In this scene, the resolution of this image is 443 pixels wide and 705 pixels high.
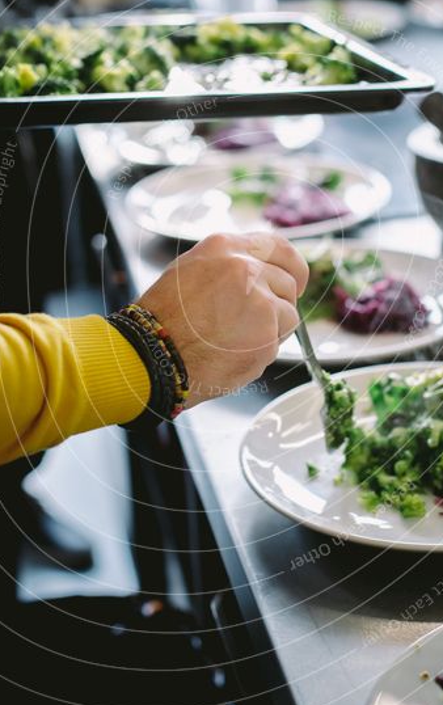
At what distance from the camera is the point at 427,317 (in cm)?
90

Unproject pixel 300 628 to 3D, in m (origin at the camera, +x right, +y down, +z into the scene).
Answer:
(0.05, 0.16, 0.60)

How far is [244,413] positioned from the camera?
32.4 inches

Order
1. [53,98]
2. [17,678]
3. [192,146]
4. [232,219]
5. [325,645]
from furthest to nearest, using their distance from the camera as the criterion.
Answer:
1. [192,146]
2. [232,219]
3. [17,678]
4. [53,98]
5. [325,645]

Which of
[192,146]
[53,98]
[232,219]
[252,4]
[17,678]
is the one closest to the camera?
[53,98]

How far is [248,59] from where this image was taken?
972 mm

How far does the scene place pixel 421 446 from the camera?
0.68 m

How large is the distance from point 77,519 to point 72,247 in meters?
0.52

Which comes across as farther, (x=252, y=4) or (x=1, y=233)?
(x=252, y=4)

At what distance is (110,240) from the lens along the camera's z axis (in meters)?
1.23

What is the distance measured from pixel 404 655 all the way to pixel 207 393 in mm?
244

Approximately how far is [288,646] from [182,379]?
0.18 meters

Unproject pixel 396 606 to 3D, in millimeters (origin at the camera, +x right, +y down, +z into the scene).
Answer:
(102, 148, 615)

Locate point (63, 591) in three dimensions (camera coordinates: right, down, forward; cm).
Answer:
(-15, 23, 104)

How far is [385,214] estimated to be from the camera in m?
1.15

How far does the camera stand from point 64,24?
1.16 meters

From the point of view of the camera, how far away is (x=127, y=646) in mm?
954

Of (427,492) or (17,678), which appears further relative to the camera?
(17,678)

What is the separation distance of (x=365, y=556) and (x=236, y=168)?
729mm

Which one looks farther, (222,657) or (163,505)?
(163,505)

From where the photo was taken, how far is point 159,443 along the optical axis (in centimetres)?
121

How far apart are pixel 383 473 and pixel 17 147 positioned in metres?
0.72

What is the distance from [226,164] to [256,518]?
2.29 feet
